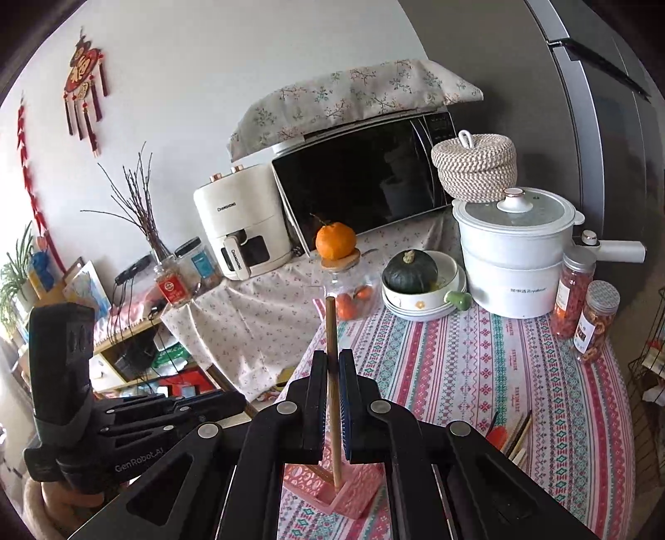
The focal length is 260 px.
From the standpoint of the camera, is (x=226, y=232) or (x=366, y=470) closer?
(x=366, y=470)

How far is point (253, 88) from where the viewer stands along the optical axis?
0.64 m

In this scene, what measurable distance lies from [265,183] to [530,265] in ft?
2.06

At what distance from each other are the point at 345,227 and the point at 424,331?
0.25 m

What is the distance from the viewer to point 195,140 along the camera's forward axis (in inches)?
27.48

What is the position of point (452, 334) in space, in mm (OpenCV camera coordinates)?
(208, 74, 416)

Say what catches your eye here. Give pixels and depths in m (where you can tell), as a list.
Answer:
- pink perforated holder [353,494]: 0.201 m
- brown wooden stick [331,328]

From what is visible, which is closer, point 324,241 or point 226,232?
point 324,241

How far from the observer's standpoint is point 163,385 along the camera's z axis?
2.833 feet

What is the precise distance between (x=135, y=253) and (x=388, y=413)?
1207mm

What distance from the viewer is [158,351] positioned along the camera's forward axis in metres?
0.84

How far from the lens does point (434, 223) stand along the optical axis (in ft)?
2.11

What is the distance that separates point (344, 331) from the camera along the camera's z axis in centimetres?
52.2

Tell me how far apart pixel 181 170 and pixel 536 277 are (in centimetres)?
106.1

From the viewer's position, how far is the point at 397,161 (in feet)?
1.75

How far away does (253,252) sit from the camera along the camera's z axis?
0.66 m

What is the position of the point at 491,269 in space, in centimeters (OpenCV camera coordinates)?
(25.0, -3.7, 35.3)

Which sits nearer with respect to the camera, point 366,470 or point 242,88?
point 366,470
